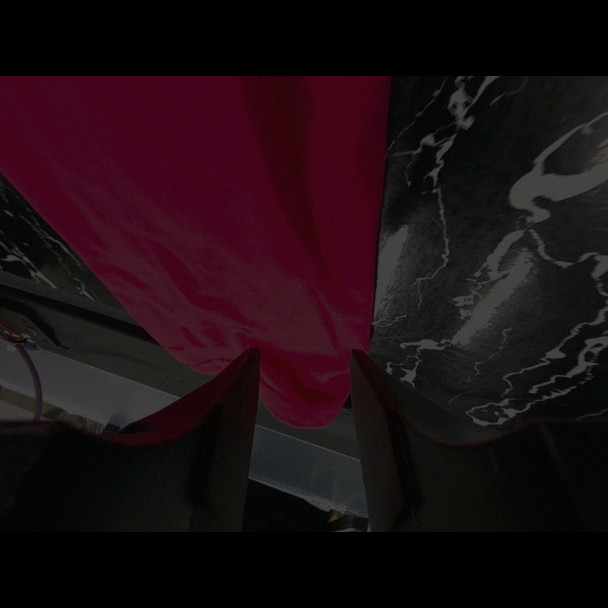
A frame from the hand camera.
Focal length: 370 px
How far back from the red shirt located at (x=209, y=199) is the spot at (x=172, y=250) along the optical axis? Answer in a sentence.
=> The difference in camera distance, the spot at (x=172, y=250) minus the red shirt located at (x=209, y=199), is 1.3 inches.
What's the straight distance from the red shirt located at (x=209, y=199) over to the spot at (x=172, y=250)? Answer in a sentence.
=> The red shirt located at (x=209, y=199) and the spot at (x=172, y=250) sit about 1.8 inches from each other.
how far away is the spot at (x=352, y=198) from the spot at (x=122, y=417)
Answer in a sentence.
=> Between the spot at (x=122, y=417) and the spot at (x=352, y=198), the distance is 26.1 inches.
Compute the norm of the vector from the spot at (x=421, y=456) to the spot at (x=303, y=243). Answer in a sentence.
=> distance from the spot at (x=421, y=456) to the spot at (x=303, y=243) is roughly 4.2 inches
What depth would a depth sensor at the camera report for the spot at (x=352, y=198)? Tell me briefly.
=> The spot at (x=352, y=198) is at a depth of 5.2 inches.
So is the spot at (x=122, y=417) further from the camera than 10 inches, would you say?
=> yes
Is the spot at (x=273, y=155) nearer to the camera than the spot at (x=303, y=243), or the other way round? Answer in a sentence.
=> Of the spot at (x=303, y=243) and the spot at (x=273, y=155), nearest the camera position is the spot at (x=273, y=155).
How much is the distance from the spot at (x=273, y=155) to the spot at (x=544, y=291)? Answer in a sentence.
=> The real-world distance between the spot at (x=273, y=155) and the spot at (x=544, y=291) is approximately 4.5 inches.
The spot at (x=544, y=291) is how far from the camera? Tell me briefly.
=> The depth of the spot at (x=544, y=291) is 5.6 inches.
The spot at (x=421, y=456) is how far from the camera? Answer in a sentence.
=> In camera coordinates, the spot at (x=421, y=456) has a depth of 2.3 inches.
